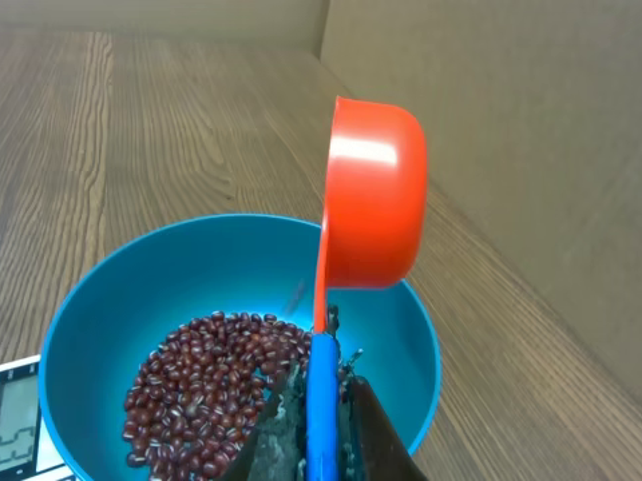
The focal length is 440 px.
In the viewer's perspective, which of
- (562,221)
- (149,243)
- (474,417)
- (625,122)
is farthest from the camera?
(562,221)

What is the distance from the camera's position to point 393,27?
60.6 centimetres

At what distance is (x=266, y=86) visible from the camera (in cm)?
71.8

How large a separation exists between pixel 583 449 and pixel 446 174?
1.068ft

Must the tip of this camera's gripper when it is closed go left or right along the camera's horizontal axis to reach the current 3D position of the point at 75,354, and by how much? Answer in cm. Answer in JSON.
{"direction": "left", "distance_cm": 11.0}

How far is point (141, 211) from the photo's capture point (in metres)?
0.409

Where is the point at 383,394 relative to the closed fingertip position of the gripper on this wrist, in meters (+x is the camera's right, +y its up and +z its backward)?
(0.029, -0.046, -0.129)

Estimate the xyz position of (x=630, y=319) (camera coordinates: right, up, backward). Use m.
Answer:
(0.238, -0.061, -0.323)

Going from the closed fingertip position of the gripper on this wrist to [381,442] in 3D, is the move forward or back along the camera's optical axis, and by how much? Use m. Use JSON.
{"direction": "back", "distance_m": 0.031}

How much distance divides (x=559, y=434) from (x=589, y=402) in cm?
4.6

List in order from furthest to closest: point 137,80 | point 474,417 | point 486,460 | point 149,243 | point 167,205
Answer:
1. point 137,80
2. point 167,205
3. point 474,417
4. point 486,460
5. point 149,243

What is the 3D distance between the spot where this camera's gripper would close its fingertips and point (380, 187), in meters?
0.056

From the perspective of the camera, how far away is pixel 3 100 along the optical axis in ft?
1.745

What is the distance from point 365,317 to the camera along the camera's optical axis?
24.9 centimetres

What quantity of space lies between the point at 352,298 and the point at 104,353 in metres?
0.132

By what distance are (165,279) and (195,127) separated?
362 mm

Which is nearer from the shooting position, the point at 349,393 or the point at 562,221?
the point at 349,393

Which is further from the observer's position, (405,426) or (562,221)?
(562,221)

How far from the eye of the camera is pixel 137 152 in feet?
1.603

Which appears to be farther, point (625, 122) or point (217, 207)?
point (217, 207)

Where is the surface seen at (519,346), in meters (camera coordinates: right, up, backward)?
(0.164, -0.088, -0.352)

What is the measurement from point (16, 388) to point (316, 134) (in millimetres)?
458

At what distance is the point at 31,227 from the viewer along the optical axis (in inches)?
14.57

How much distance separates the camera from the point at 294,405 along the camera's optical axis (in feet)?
0.247

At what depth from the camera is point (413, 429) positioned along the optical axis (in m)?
0.170

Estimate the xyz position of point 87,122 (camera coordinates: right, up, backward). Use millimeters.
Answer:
(-278, 141, -525)
